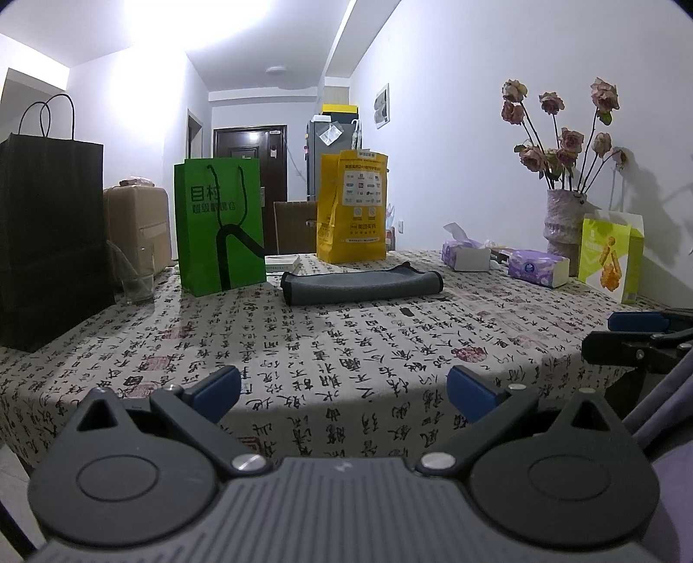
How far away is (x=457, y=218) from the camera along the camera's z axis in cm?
157.2

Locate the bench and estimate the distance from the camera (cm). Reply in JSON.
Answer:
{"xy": [367, 347], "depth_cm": 39.1}

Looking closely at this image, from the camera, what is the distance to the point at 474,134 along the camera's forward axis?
51.83 inches

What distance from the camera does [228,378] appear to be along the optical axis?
0.408 ft

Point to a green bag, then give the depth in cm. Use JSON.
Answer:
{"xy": [219, 224], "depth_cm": 59.8}

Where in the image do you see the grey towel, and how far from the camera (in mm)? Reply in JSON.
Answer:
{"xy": [362, 283], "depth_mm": 598}

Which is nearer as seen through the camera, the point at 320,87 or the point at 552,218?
the point at 552,218

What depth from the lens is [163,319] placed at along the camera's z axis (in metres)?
0.468

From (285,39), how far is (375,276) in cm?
339.2

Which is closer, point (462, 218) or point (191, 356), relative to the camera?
point (191, 356)

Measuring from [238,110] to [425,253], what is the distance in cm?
467.1

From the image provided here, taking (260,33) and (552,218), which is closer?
(552,218)

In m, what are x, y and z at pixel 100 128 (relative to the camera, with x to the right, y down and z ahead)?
(-2.430, -1.598, 2.226)

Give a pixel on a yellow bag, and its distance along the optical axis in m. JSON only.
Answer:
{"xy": [352, 207], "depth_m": 0.839}

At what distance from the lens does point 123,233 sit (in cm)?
55.9

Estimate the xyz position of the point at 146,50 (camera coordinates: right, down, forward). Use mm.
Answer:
(-2032, -2453, 2150)

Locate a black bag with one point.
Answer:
[47, 234]

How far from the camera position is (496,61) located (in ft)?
3.333

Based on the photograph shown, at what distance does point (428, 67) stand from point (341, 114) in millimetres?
1867

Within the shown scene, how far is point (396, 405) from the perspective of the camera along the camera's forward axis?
0.294 meters

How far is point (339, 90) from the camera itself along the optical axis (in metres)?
3.604

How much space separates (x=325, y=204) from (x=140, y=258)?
523 mm
